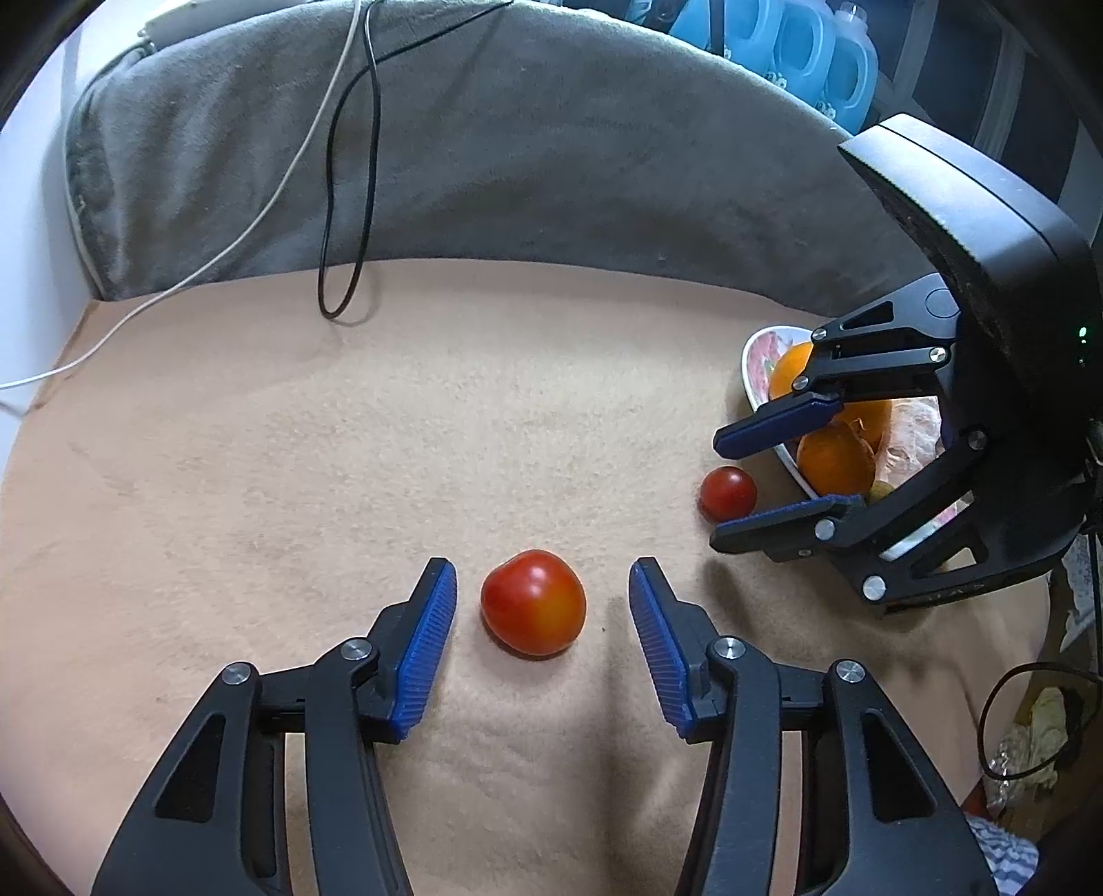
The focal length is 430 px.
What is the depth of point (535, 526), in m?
0.158
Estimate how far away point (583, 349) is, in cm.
22.7
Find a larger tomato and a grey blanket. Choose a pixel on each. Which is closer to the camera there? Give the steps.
Larger tomato: pixel (534, 598), depth ≈ 11.6 cm
Grey blanket: pixel (542, 131), depth ≈ 20.2 cm
Comparison: 11.6 < 20.2
Closer: larger tomato
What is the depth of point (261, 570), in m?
0.123
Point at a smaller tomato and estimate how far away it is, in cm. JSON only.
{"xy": [729, 493], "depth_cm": 16.4}
